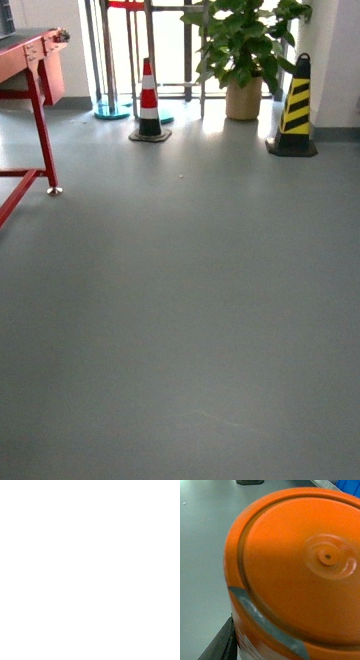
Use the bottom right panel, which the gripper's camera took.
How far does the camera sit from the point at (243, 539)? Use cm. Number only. 7.5
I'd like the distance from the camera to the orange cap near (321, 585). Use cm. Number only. 7.4
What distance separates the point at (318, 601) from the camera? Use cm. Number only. 7.3
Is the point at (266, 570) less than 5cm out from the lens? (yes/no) no
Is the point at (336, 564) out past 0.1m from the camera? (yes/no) no
